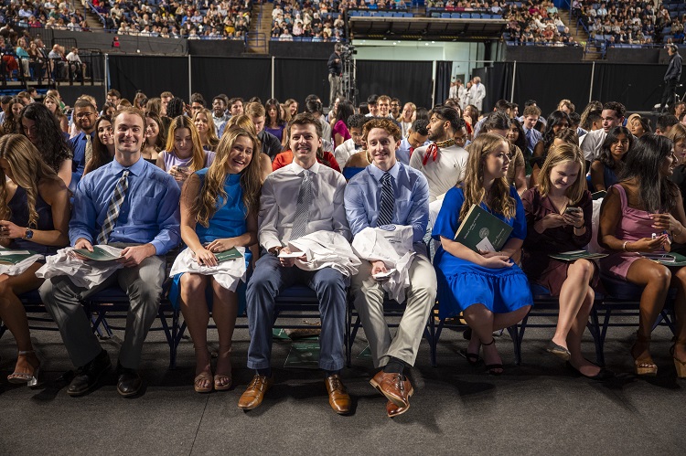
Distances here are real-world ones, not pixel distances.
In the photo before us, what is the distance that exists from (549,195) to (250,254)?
6.41 ft

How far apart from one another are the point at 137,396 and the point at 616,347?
3.09 meters

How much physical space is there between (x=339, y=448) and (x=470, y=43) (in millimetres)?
25219

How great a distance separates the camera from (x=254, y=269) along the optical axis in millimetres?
3250

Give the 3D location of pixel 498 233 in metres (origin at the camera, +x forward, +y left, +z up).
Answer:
(3.38, -0.94, -0.03)

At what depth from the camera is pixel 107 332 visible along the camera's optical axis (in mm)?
3896

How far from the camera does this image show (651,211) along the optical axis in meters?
3.56

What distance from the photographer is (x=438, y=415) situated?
9.60ft

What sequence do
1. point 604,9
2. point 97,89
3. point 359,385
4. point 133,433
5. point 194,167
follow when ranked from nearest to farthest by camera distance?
point 133,433, point 359,385, point 194,167, point 97,89, point 604,9

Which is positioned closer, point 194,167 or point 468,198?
point 468,198

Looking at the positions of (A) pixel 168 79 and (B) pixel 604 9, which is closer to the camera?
(A) pixel 168 79

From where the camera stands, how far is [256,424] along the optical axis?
2.82 metres

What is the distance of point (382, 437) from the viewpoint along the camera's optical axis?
272cm

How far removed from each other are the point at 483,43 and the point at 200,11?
40.0 ft

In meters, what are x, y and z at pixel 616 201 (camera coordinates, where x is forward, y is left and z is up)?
(3.60, -1.77, 0.17)

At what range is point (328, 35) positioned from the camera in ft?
70.7

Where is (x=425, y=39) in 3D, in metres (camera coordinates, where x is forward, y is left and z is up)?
(24.31, -3.60, 8.20)

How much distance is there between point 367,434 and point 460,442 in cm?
45

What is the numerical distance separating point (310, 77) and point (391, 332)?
534 inches

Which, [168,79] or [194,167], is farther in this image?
[168,79]

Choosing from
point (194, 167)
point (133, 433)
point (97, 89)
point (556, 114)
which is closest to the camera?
point (133, 433)

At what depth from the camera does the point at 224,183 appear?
11.3 feet

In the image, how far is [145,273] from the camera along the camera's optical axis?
3.17 meters
